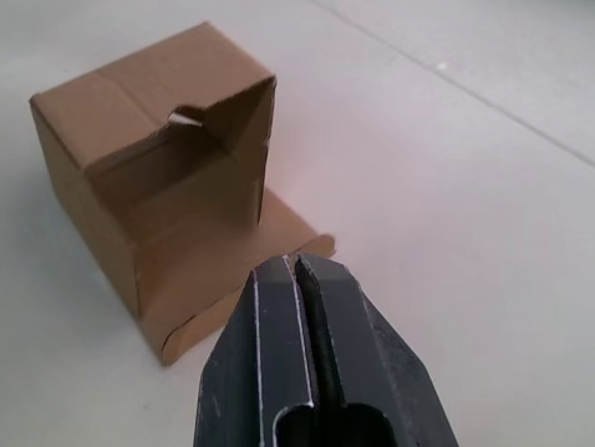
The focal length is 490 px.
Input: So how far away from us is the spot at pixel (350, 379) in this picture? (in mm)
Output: Estimated at 61mm.
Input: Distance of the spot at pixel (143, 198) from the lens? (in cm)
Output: Somewhere near 25.4cm.
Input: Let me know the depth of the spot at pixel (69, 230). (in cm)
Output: 25.6cm, roughly.
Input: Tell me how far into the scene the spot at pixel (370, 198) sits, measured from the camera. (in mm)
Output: Estimated at 267mm.
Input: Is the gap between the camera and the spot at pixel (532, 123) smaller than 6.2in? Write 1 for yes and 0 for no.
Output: 0
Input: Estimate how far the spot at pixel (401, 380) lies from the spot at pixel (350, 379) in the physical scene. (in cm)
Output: I'd say 0.8cm.
